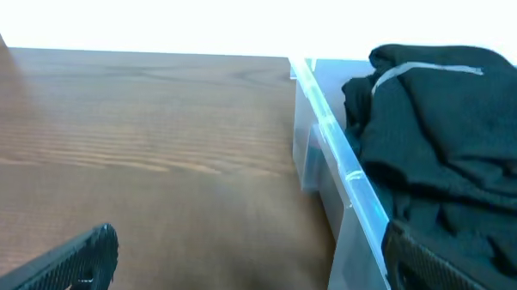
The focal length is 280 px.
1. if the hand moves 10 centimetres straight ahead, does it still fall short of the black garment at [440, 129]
No
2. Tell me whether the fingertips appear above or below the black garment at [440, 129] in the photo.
Below
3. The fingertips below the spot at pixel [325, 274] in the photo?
No
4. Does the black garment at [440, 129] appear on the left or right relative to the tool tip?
Right
